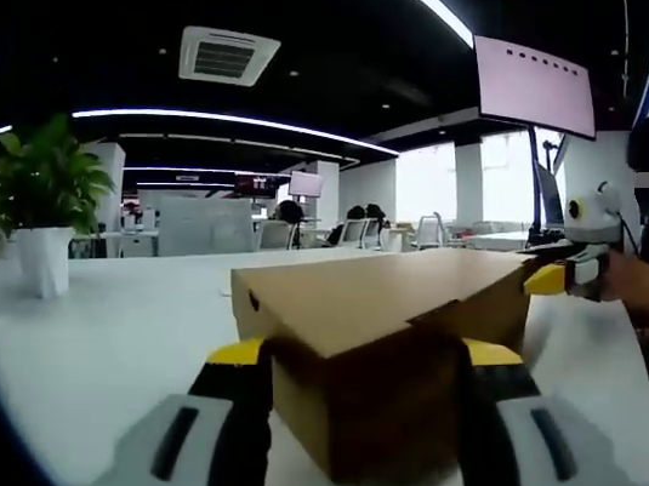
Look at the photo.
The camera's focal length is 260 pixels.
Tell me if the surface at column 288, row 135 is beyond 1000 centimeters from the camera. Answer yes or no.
No
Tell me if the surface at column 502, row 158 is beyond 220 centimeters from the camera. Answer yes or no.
Yes
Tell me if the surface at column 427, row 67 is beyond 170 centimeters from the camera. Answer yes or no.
Yes
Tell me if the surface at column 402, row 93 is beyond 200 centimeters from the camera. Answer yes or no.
Yes
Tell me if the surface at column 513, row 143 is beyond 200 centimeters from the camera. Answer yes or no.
Yes
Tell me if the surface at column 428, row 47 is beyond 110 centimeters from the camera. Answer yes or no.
Yes
